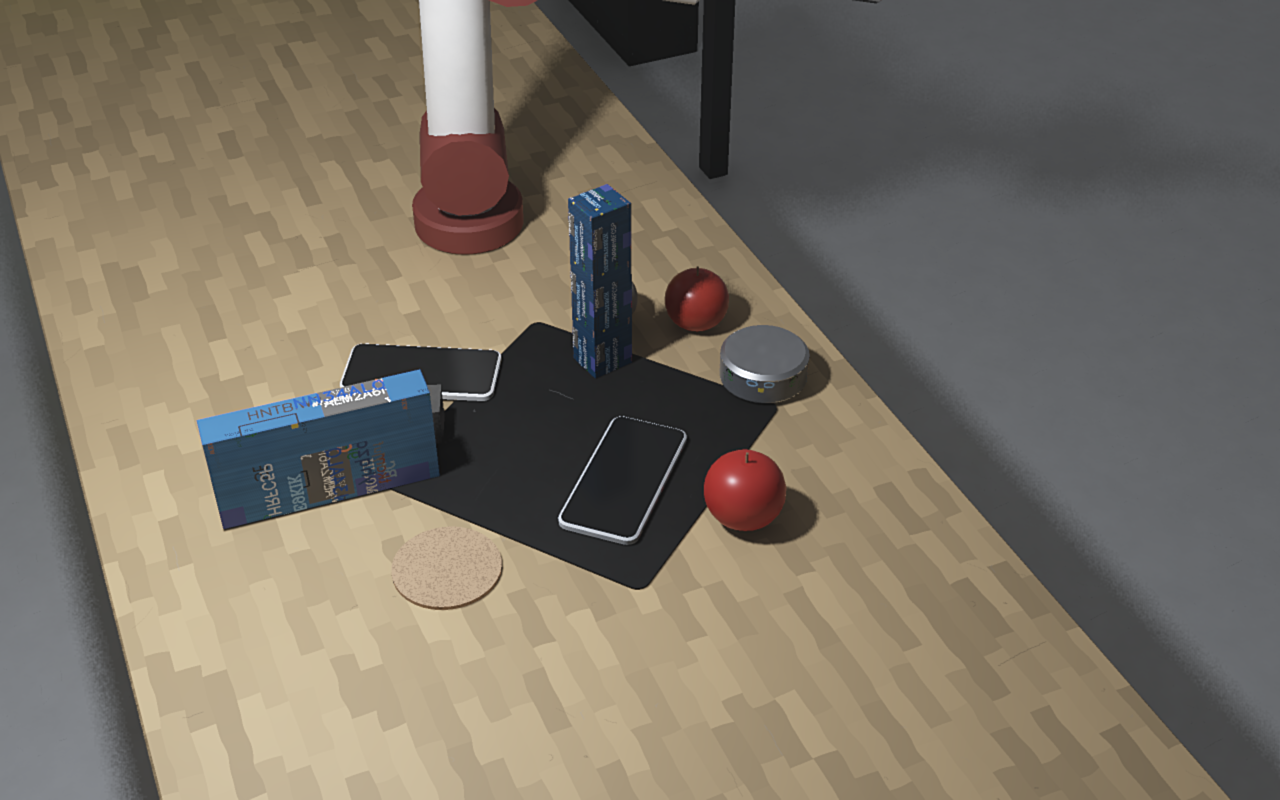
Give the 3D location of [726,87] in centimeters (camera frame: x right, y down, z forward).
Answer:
(15.9, -57.4, 282.8)

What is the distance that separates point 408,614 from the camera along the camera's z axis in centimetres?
126.4

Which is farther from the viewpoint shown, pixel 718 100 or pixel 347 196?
pixel 718 100

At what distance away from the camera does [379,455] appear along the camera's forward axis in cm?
134.5

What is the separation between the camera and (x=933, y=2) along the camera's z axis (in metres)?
3.518

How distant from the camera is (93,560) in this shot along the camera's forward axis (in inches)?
86.11

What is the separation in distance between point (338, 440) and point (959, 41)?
2412mm

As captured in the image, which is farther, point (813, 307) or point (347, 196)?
point (813, 307)

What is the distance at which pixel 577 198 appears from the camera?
1.393m

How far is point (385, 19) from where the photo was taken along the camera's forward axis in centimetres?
206.9

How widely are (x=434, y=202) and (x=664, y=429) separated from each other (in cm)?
38.5

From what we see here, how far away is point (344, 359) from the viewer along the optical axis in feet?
4.978

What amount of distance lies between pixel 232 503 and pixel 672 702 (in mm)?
421

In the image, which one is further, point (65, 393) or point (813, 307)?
point (813, 307)

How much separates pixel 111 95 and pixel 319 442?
82.5cm

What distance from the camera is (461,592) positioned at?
4.191ft

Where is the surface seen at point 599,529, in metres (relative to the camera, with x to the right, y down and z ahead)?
(-0.035, 0.111, 1.324)
